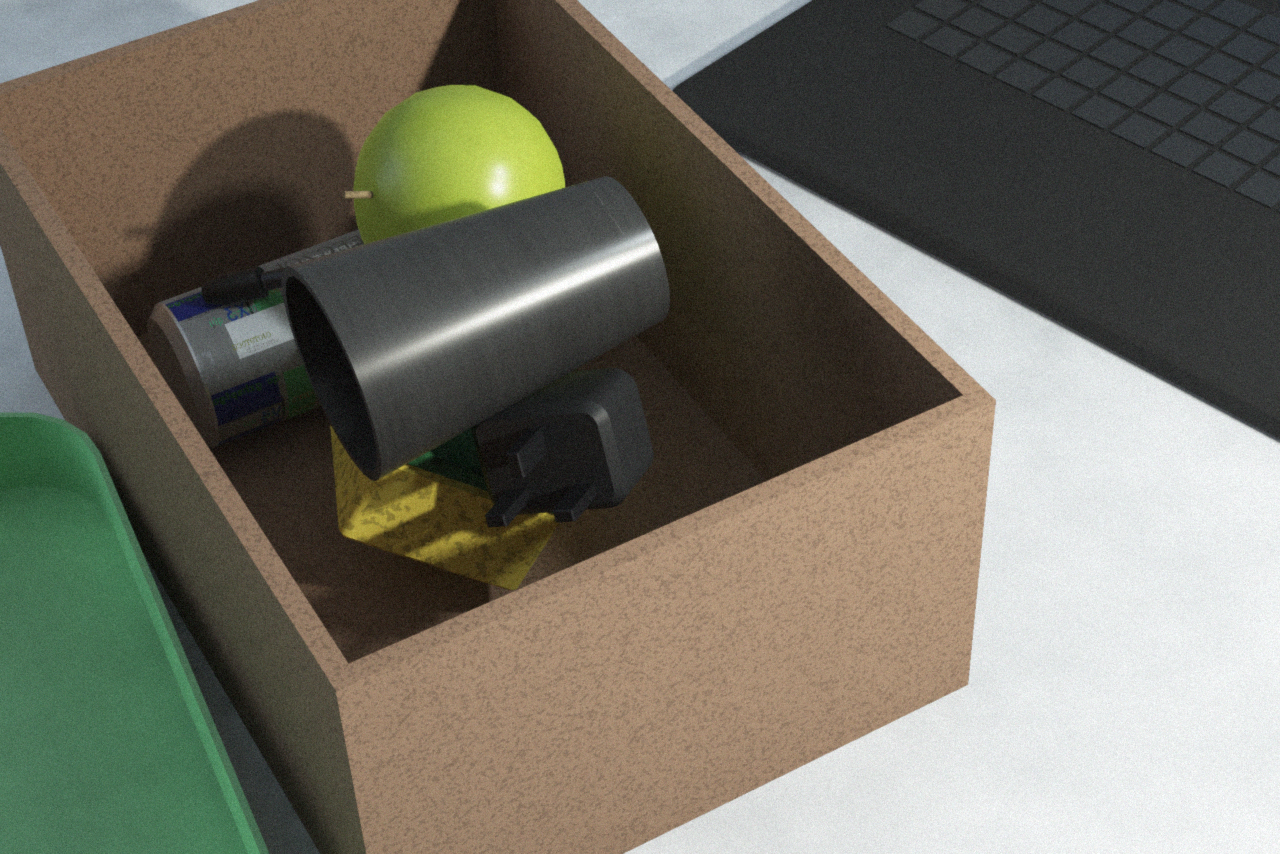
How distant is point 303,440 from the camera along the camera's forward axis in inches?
31.77

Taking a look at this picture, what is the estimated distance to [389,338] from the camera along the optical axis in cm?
63.4

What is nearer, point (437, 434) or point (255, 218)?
point (437, 434)

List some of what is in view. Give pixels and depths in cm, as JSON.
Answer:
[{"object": "cup", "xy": [470, 315], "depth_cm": 64.4}]

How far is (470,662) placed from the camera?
58.9 centimetres

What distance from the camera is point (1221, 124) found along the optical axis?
2.980 ft

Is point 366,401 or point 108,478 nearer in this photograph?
point 366,401

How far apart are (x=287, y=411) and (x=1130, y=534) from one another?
0.944 ft

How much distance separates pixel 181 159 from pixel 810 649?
30.3 cm

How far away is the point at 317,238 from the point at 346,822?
0.304 m

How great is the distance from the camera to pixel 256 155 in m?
0.830

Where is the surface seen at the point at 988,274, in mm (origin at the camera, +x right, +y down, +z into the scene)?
(129, -56, 856)

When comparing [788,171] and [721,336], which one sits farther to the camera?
[788,171]

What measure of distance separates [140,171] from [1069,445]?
337 millimetres

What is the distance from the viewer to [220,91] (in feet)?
2.644

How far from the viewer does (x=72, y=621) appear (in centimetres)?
74.8

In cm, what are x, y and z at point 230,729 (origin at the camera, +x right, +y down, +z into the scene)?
(-12.7, 9.4, 71.6)

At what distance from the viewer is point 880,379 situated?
0.681m
